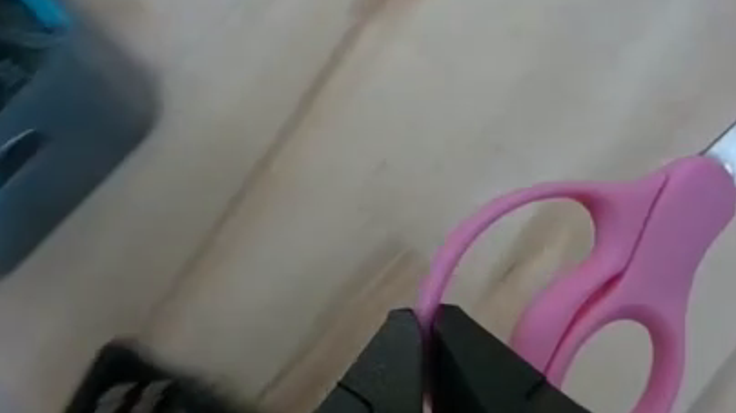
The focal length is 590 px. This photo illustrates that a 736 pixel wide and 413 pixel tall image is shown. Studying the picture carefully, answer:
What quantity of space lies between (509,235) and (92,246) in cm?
16.9

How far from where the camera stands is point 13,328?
0.240 meters

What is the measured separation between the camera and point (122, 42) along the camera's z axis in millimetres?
250

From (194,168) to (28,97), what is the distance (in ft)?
0.236

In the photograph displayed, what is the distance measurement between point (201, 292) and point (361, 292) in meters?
0.065

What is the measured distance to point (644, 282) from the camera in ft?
0.369

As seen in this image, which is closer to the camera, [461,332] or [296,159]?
[461,332]

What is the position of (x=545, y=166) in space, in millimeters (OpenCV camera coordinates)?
(68, -15, 226)

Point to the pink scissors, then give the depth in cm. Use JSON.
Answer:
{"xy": [631, 286], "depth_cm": 11.2}

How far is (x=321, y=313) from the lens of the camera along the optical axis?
22.8cm

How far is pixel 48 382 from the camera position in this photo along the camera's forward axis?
0.236 meters

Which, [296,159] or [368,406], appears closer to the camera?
[368,406]

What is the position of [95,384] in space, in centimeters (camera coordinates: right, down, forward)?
(-8.4, 5.5, 17.9)

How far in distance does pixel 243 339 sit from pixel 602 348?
13.6cm

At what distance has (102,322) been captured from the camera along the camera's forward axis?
237 millimetres

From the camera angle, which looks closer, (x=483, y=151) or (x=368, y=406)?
(x=368, y=406)

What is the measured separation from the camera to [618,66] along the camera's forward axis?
229 mm

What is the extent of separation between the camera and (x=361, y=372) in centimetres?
7.7
